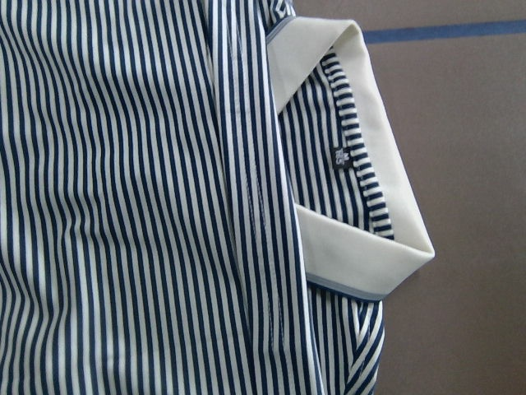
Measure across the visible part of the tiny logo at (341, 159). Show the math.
Actual span ≈ 1.3 cm
Edges: (341, 147), (341, 168)
Span in the image = 168 - 147 = 21 px
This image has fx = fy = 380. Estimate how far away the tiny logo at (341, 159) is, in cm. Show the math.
Depth = focal length · actual span / span in the image = 380 · 1.3 / 21 = 23.5 cm
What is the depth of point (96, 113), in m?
0.237
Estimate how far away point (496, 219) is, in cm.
24.0
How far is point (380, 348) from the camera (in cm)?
21.4
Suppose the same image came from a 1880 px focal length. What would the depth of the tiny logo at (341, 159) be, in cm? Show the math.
Depth = focal length · actual span / span in the image = 1880 · 1.3 / 21 = 116.4 cm
